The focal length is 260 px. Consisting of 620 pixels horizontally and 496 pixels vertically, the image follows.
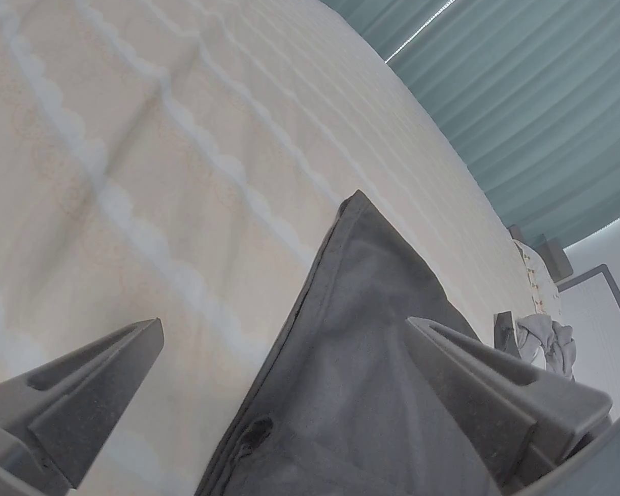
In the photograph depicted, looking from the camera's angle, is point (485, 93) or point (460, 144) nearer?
point (485, 93)

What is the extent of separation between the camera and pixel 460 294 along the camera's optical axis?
37.5cm

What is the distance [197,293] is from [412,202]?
0.332 meters

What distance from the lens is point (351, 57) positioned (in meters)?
0.557

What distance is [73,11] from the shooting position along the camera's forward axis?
103mm

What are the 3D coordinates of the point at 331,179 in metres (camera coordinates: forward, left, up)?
(0.250, -0.021, 0.065)

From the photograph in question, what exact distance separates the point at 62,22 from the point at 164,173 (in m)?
0.159

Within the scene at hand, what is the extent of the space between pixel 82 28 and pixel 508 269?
108.4 cm

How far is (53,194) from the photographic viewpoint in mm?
86

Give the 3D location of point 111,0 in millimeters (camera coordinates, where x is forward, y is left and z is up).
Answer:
(132, 181, 221)

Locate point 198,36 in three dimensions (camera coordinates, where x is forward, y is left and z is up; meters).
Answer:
(0.194, 0.109, 0.208)

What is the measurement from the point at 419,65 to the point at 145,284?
5.374ft

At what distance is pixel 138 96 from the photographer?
132mm

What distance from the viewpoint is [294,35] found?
367 mm

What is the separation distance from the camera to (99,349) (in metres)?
0.064

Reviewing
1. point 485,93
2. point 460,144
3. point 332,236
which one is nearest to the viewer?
point 332,236

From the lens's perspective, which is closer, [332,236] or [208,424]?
[208,424]

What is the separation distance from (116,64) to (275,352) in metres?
0.219

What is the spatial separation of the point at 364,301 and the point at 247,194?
12.0 cm

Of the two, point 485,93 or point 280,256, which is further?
point 485,93

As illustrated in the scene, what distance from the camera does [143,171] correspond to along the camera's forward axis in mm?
125

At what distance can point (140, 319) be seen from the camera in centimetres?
10.5

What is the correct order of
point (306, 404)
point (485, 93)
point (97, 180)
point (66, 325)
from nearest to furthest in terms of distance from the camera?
1. point (66, 325)
2. point (97, 180)
3. point (306, 404)
4. point (485, 93)
